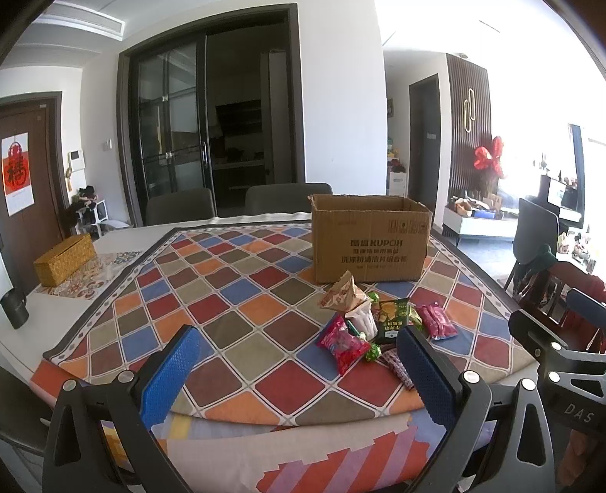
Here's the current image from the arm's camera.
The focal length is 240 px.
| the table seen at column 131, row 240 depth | 0.780 m. |
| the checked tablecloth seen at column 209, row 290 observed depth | 0.462 m. |
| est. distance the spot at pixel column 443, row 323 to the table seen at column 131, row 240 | 1.043 m. |
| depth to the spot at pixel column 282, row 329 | 0.361 m. |
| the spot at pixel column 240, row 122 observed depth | 1.737 m. |
